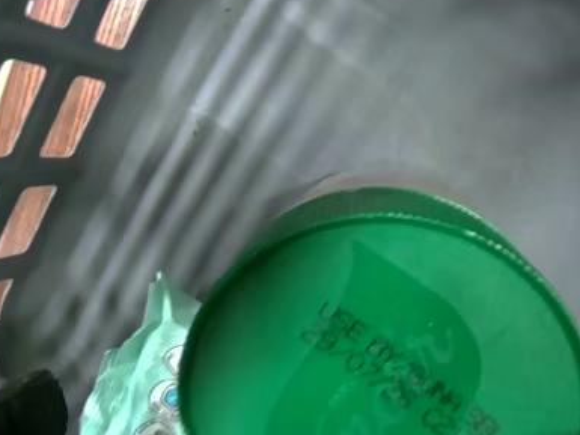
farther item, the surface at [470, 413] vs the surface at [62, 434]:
the surface at [62, 434]
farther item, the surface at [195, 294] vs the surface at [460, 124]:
the surface at [195, 294]
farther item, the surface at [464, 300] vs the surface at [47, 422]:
the surface at [47, 422]
